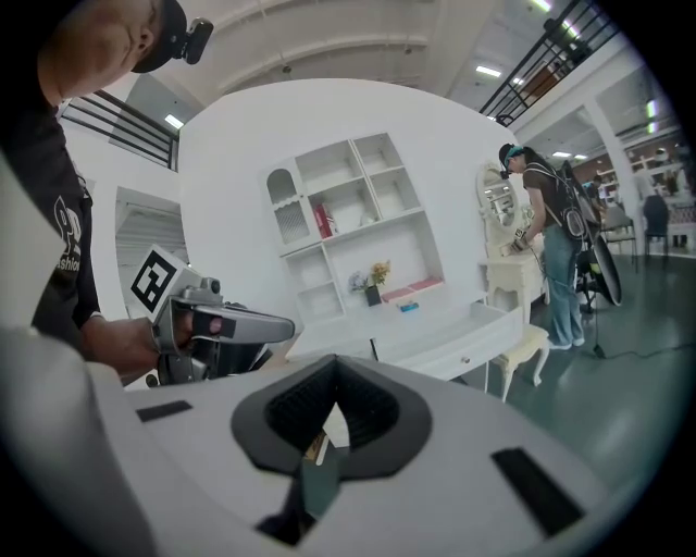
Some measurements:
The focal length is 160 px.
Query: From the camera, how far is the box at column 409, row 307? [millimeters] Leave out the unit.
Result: 811
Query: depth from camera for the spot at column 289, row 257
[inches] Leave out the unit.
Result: 42.1
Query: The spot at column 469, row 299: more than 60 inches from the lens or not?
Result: nope
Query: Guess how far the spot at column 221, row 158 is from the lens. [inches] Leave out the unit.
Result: 48.4
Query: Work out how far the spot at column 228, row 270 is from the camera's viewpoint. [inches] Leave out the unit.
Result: 52.3
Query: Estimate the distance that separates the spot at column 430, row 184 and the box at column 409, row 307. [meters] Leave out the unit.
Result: 1.078
